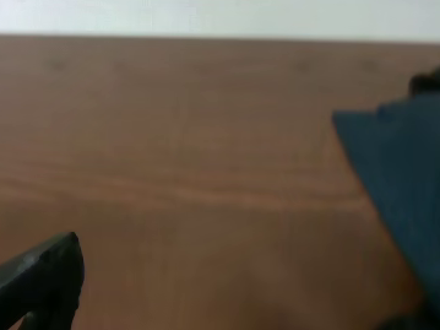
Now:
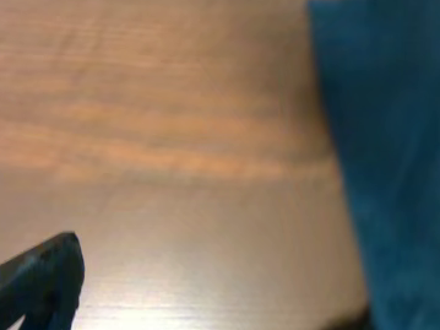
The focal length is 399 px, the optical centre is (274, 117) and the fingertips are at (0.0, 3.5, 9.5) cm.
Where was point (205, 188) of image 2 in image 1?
[260, 214]
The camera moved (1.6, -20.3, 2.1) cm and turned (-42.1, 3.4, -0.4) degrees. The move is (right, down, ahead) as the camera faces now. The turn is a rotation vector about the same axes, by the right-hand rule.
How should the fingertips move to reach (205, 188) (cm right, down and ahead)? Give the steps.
Same point in image 1: (260, 214)
Lens distortion: small
Without the rotation = (260, 214) rotated by (42.1, -3.4, 0.4) degrees = (233, -100)
Parallax in y = -100 - 188 = -288 px
Pixels from centre = -100 - 117 = -217 px
Depth = (focal length * move down - pixels from centre * move ahead) / parallax = (399 * (-20.3) - (-217) * 2.1) / (-288) = (-8099.7 - (-455.7)) / (-288) = -7644 / (-288) = 26.5 cm
Right of the camera = (x - centre x) * depth / focal length = (205 - 274) * 26.5 / 399 = -4.6 cm
Down from the camera = (y - centre y) * depth / focal length = (188 - 117) * 26.5 / 399 = 4.7 cm
From the fingertips = (right, down, depth) - fingertips = (-4.6, 4.7, 26.5) - (0.0, 3.5, 9.5) = (-4.6, 1.2, 17.0) cm
If I closed now, would that point be between the fingertips? no
